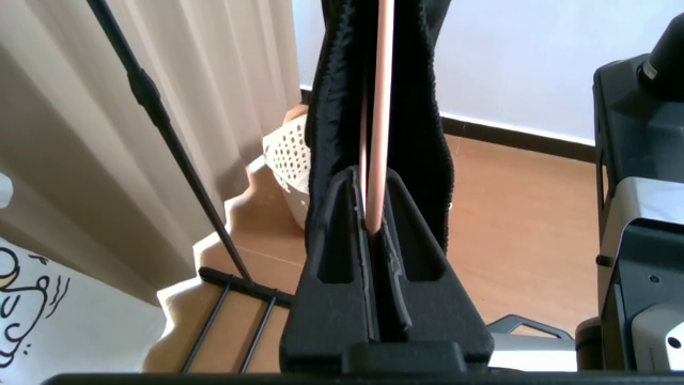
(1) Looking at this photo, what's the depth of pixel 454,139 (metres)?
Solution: 1.63 meters
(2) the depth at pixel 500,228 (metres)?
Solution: 1.32 meters
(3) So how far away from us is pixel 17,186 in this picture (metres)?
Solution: 0.65 meters
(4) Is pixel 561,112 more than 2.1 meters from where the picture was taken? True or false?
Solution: false
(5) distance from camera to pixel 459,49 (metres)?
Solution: 1.31 meters
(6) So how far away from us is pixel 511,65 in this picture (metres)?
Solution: 1.29 meters
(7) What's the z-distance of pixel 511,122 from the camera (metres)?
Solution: 1.47 meters
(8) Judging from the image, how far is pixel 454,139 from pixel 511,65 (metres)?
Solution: 0.42 meters
